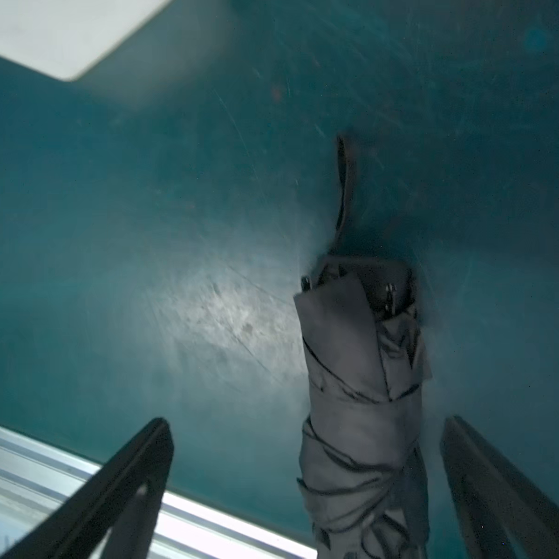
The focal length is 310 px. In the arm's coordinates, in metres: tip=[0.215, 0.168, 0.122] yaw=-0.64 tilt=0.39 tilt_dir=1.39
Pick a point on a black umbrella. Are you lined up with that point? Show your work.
Black umbrella: pixel (361, 378)
Spot straight below the gripper: (333, 365)
Offset right in the picture ≈ 0.014 m
Offset up in the picture ≈ -0.003 m
Picture right, in the arm's axes = (cos(yaw), sin(yaw)) = (cos(-0.64), sin(-0.64)) = (0.802, -0.597)
Picture up, in the arm's axes = (-sin(yaw), cos(yaw)) = (0.597, 0.802)
Move = offset right * picture right + offset up * picture up = 0.014 * (0.802, -0.597) + (-0.003) * (0.597, 0.802) = (0.009, -0.011) m
Target = tip + move = (0.215, 0.168) + (0.009, -0.011) = (0.224, 0.157) m
Distance to move = sqrt(0.009^2 + (-0.011)^2) = 0.014 m
Lined up (within 0.02 m)? 0.014 < 0.02, so yes
